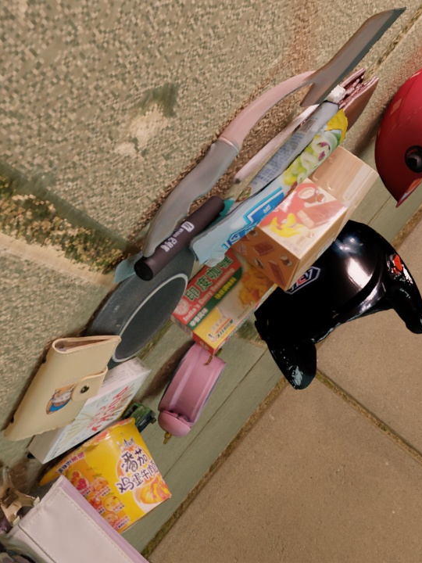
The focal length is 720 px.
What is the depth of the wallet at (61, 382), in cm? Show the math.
Edge pixels: (4, 436), (119, 337)
Physical size across the line of sight ≈ 14.0 cm
Apparent size = √((119 − 4)² + (436 − 337)²) = 152 px
Distance = focal length × physical size ÷ apparent size = 720 × 14.0 ÷ 152 = 66.3 cm
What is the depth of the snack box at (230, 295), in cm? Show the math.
Edge pixels: (256, 268), (193, 338)
Physical size across the line of sight ≈ 11.2 cm
Apparent size = √((256 − 193)² + (338 − 268)²) = 94 px
Distance = focal length × physical size ÷ apparent size = 720 × 11.2 ÷ 94 = 85.8 cm
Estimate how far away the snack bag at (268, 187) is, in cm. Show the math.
Edge pixels: (196, 258), (344, 111)
Physical size across the line of sight ≈ 19.8 cm
Apparent size = √((344 − 196)² + (258 − 111)²) = 209 px
Distance = focal length × physical size ÷ apparent size = 720 × 19.8 ÷ 209 = 68.2 cm
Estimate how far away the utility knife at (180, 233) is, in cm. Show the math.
Edge pixels: (117, 282), (231, 200)
Physical size across the line of sight ≈ 13.3 cm
Apparent size = √((231 − 117)² + (282 − 200)²) = 140 px
Distance = focal length × physical size ÷ apparent size = 720 × 13.3 ÷ 140 = 68.4 cm
